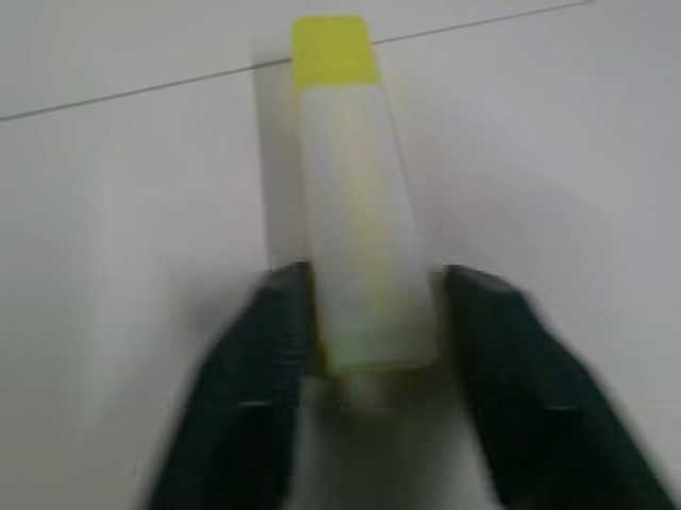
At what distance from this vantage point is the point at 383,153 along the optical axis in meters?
0.10

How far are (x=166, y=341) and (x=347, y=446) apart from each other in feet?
0.15

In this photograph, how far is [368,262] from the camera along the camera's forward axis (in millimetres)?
90

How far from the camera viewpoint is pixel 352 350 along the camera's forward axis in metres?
0.08

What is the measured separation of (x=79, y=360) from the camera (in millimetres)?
93

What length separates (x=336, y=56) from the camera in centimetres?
12.1

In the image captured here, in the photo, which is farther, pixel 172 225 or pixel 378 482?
pixel 172 225

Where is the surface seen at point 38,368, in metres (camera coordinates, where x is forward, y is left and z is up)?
(0.092, 0.066, -0.025)

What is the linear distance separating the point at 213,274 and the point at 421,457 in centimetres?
6.2

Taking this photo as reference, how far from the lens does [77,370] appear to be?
92 millimetres

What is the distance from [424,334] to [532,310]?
21 mm

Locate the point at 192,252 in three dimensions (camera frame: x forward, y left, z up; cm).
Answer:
(10.7, 3.7, 0.1)

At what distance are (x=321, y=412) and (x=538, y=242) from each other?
6.8cm

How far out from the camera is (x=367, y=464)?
0.08 meters

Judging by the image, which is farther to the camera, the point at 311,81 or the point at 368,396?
the point at 311,81

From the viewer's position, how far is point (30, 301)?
0.330 feet

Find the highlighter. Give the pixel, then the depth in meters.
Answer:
(356, 235), 0.094 meters

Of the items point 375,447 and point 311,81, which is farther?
point 311,81
